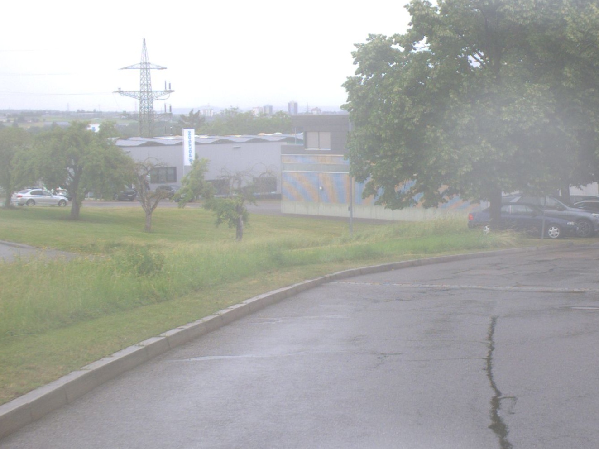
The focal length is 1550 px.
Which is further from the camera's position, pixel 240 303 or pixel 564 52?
pixel 564 52

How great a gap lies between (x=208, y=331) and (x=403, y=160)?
3130cm

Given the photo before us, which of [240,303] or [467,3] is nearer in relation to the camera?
[240,303]

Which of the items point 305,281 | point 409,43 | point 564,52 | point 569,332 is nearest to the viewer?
point 569,332

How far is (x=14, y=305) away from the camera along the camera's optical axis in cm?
1613

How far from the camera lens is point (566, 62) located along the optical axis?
50.6 metres

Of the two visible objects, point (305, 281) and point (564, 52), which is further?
point (564, 52)

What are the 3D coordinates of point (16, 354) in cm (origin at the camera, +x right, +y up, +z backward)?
(-247, -112, -1360)

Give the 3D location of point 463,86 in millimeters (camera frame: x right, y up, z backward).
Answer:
(5049, 4232, -47717)

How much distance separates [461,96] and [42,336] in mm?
34038

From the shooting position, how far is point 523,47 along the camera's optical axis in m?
51.3

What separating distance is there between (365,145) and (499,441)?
4051cm

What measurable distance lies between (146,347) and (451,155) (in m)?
31.9

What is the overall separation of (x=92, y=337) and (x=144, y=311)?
345cm

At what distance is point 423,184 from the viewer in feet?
155

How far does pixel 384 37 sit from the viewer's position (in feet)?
163

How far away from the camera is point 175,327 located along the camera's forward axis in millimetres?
17054

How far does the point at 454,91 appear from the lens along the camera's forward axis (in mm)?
47816

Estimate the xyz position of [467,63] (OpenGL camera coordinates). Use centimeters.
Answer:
(522, 499, -4815)

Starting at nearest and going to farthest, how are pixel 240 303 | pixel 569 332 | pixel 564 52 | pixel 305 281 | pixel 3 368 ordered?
pixel 3 368
pixel 569 332
pixel 240 303
pixel 305 281
pixel 564 52

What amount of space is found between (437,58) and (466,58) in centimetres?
248

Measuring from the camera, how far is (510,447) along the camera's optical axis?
9.90m

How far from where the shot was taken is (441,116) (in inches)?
1884
